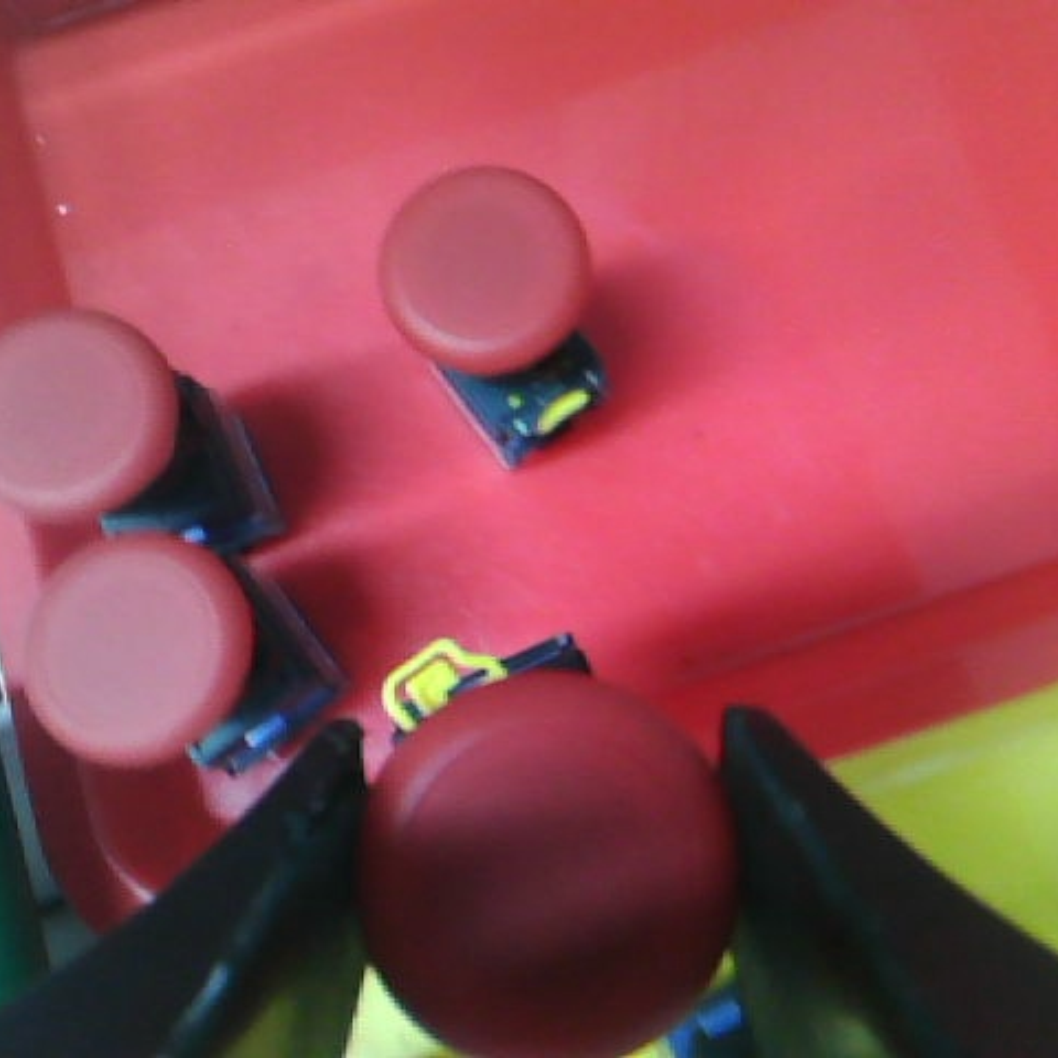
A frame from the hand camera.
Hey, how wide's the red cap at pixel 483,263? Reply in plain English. About 3.7 cm, judging by the image.
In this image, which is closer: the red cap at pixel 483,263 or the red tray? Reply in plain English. The red cap is closer.
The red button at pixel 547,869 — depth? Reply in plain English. It's about 9.6 cm away.
